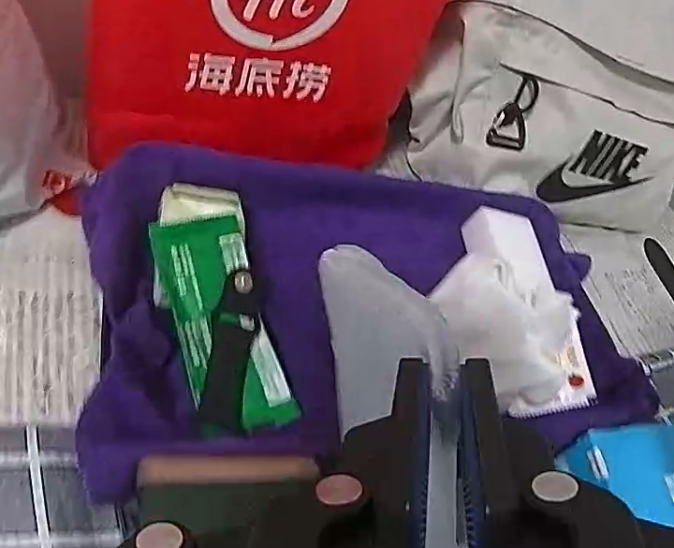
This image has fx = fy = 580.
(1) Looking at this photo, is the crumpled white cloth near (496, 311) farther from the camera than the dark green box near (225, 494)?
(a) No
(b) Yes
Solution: b
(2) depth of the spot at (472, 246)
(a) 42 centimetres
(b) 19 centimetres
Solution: a
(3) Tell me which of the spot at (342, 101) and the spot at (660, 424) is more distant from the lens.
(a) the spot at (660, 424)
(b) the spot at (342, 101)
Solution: b
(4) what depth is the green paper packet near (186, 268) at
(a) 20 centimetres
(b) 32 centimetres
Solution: b
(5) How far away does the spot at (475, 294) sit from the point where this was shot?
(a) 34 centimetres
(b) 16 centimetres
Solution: a
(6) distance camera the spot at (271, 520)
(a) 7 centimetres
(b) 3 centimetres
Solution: a
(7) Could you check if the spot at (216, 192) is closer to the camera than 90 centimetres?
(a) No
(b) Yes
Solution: b
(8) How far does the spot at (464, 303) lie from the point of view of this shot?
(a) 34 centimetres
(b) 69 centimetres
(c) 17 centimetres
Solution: a
